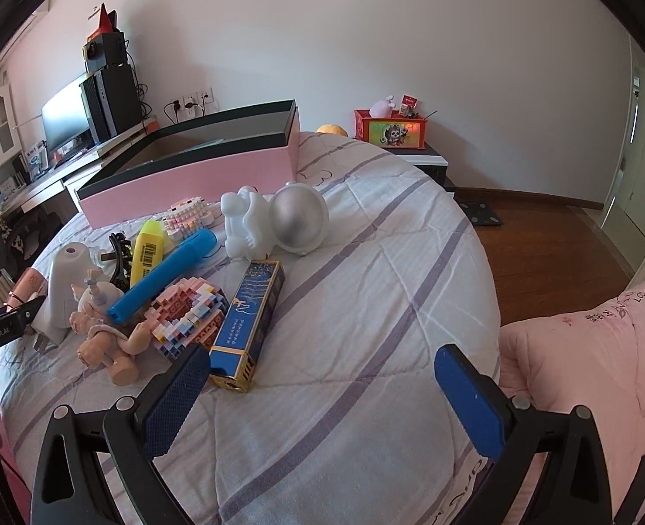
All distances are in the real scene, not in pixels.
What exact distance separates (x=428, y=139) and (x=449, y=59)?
0.517 metres

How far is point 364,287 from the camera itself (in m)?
0.154

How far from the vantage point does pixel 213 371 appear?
10.7 cm

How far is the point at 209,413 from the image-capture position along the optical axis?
0.335 ft

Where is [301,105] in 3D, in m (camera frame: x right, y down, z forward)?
(-0.104, -0.797, 1.194)

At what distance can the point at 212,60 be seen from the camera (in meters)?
0.973

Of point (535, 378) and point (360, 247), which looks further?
point (535, 378)

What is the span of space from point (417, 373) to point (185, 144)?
49.3 cm

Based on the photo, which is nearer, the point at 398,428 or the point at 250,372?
the point at 398,428

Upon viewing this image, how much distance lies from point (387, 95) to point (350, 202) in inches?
50.71

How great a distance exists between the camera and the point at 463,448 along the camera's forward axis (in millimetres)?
83

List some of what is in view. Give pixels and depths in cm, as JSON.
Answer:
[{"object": "doll", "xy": [103, 329], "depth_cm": 10.5}, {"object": "yellow highlighter", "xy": [147, 251], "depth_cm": 17.9}, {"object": "blue marker", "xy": [164, 273], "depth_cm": 14.9}, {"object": "block model", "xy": [190, 316], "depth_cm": 12.2}]

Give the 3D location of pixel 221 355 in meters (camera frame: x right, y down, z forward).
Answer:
(-0.047, 0.042, 0.112)

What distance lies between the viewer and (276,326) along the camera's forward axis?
5.44 inches

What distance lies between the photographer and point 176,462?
0.082m

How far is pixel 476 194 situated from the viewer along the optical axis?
5.136 ft

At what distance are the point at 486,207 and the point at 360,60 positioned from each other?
45.92 inches

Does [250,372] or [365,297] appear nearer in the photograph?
[250,372]
